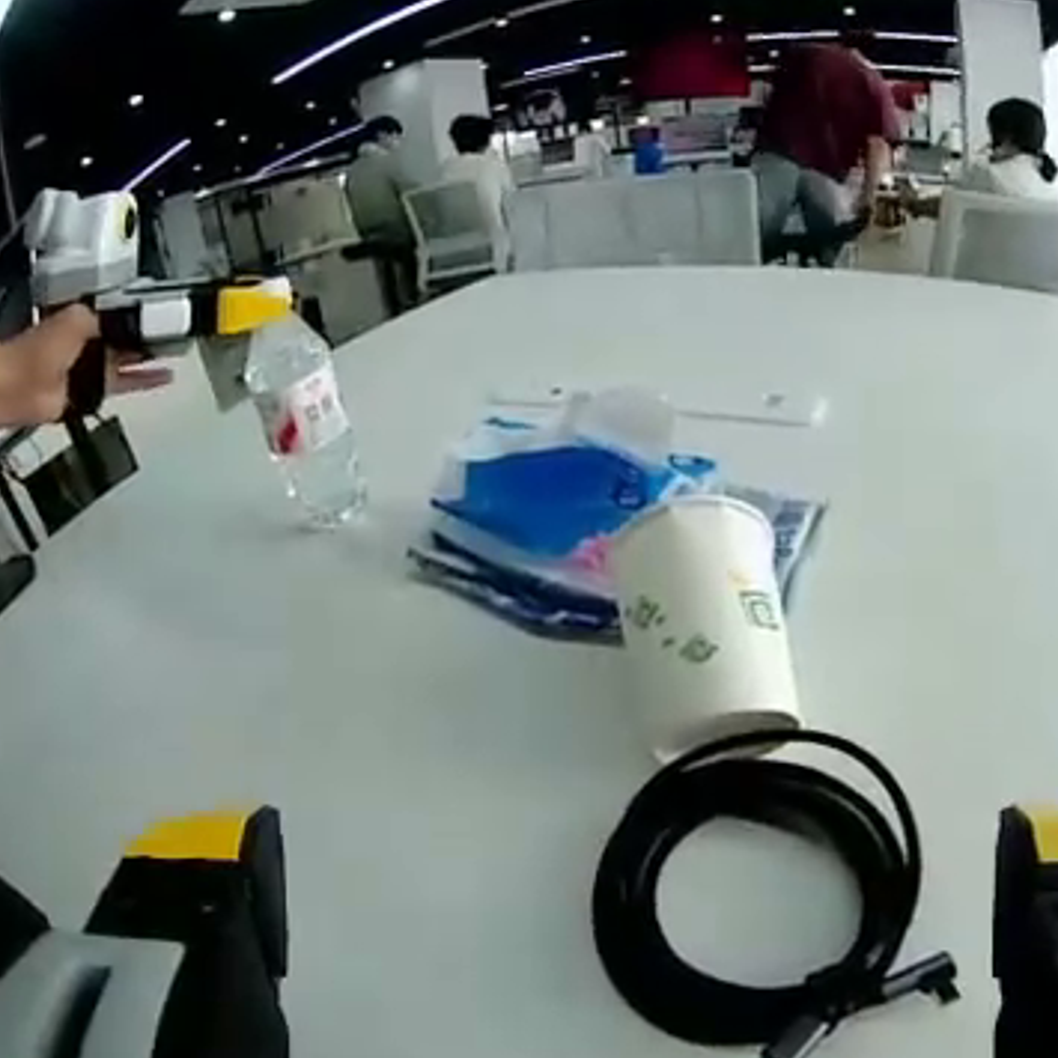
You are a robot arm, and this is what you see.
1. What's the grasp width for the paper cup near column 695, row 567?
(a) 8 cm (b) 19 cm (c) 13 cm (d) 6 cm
(d)
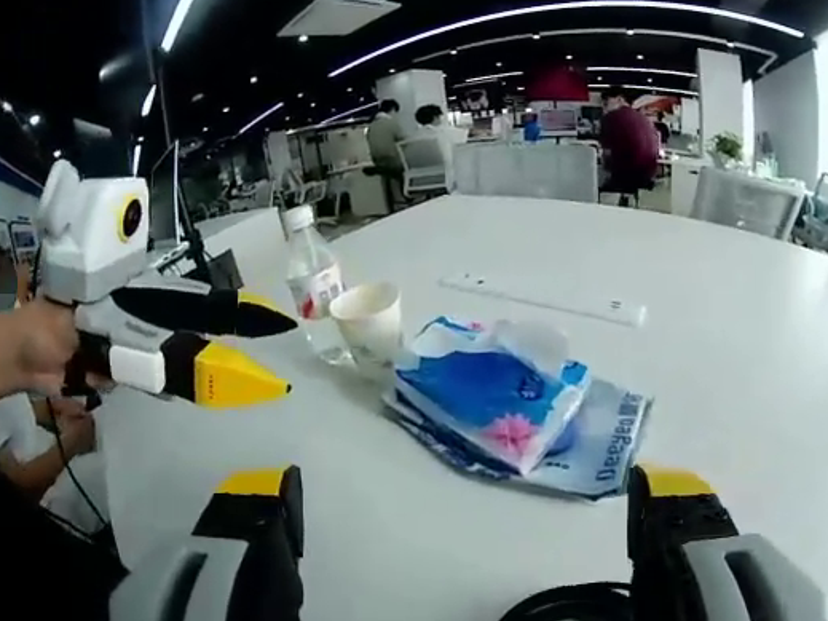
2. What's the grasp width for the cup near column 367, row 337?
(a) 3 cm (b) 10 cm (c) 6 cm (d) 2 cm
(c)
